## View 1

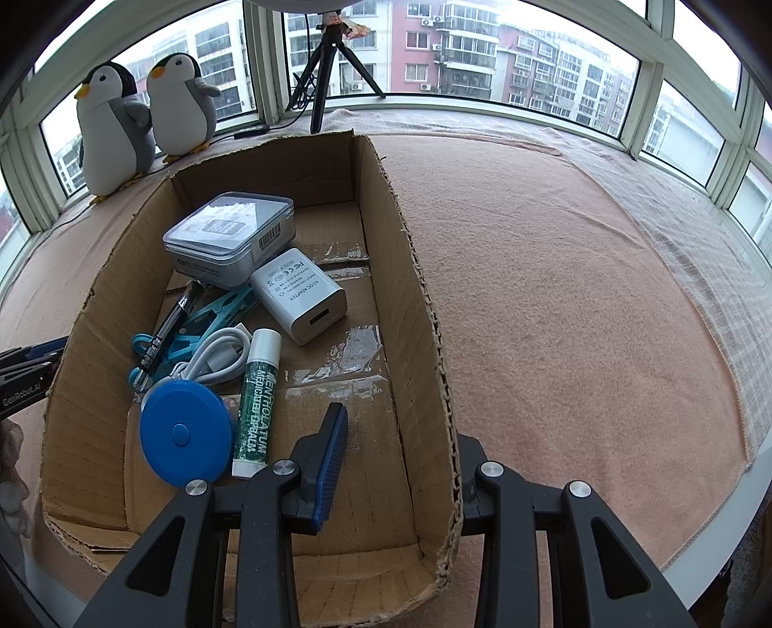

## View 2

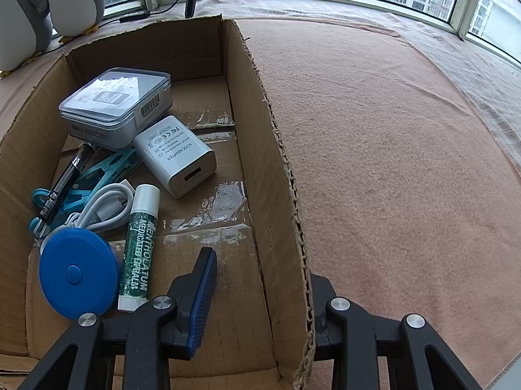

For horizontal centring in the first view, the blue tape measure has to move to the right.
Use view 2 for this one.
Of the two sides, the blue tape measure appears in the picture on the left.
